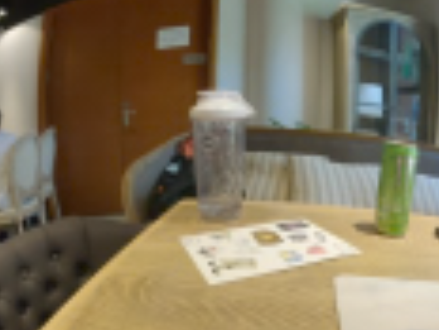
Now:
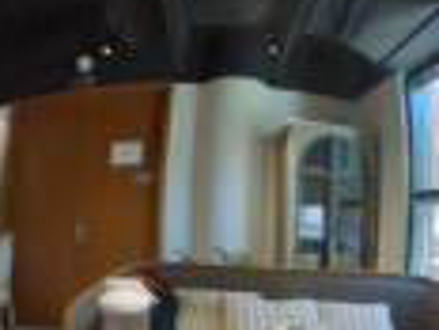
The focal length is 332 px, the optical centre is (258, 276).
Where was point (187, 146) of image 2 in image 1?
[237, 26]
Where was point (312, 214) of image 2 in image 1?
[371, 93]
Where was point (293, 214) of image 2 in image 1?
[351, 91]
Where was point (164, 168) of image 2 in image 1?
[214, 49]
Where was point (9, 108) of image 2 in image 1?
[41, 16]
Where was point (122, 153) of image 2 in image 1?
[169, 38]
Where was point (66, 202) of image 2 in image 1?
[111, 90]
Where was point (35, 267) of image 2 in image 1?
[81, 157]
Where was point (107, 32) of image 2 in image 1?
out of view
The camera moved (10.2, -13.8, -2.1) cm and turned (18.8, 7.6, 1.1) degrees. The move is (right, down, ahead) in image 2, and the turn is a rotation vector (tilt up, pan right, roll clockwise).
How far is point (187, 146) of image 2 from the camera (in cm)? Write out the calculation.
Same point in image 1: (237, 26)
Lens distortion: too large to triangulate
Depth ≈ 298.0 cm
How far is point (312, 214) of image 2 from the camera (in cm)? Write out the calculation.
Same point in image 1: (371, 93)
Lens distortion: too large to triangulate
Depth ≈ 275.7 cm
